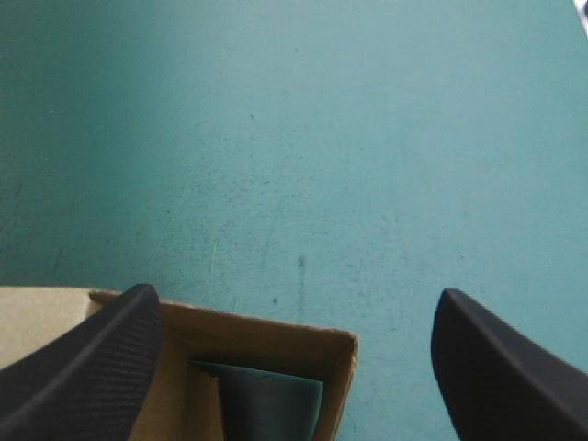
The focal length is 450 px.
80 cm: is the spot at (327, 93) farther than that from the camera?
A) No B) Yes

A)

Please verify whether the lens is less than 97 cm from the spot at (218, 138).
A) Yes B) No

A)

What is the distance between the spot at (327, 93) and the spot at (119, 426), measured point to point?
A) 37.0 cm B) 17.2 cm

A)

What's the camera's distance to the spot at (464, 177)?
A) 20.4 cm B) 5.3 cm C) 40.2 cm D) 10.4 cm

C)

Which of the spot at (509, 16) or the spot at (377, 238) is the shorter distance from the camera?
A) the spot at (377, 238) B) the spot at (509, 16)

A)

